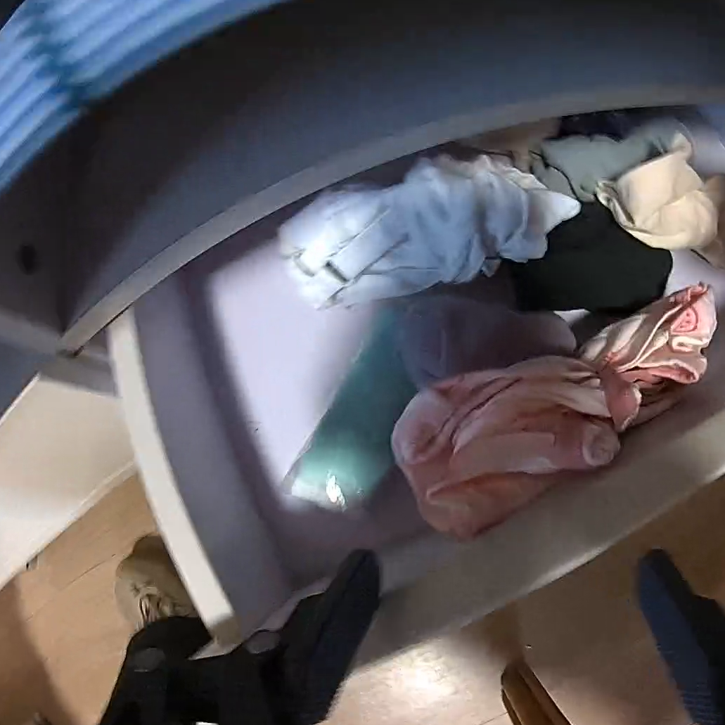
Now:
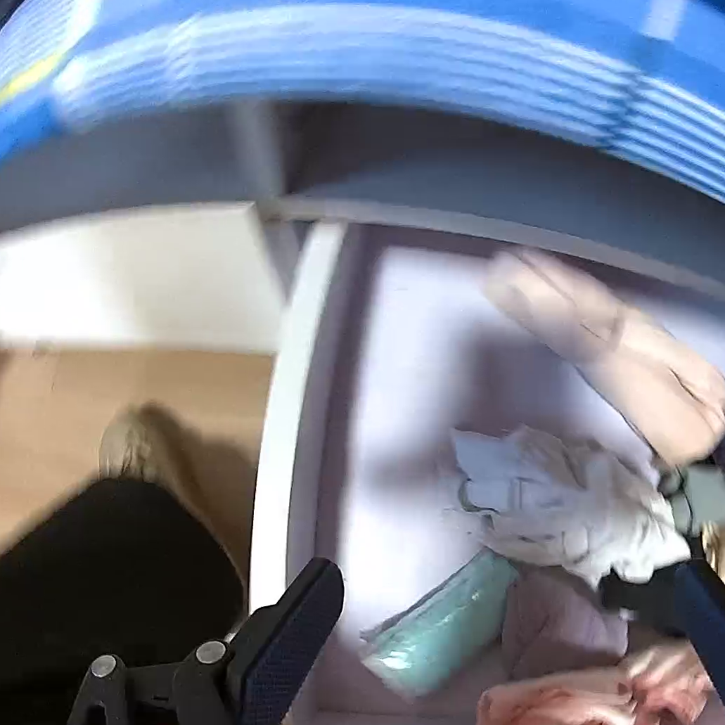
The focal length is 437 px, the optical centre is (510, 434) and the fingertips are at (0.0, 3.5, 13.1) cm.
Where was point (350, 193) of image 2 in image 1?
[119, 274]
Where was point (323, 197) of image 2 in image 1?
[96, 302]
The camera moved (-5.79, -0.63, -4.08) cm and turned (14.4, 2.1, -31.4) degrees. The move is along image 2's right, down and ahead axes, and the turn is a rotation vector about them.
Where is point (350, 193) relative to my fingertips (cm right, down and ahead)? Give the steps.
Same point in image 1: (119, 274)
Lens distortion: too large to triangulate
Depth by eye ≈ 18.4 cm
Right of the camera ≈ -8.0 cm
Down from the camera ≈ -12.2 cm
Offset = (right, down, depth) - fingertips = (-8.0, -12.2, 18.4) - (0.0, 3.5, 13.1) = (-8.0, -15.7, 5.3) cm
Between the fingers? no
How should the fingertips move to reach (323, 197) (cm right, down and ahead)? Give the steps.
Same point in image 1: (96, 302)
Lens distortion: too large to triangulate
Depth by eye ≈ 18.0 cm
Right of the camera ≈ -9.3 cm
Down from the camera ≈ -11.9 cm
Offset = (right, down, depth) - fingertips = (-9.3, -11.9, 18.0) - (0.0, 3.5, 13.1) = (-9.3, -15.4, 4.9) cm
Between the fingers? no
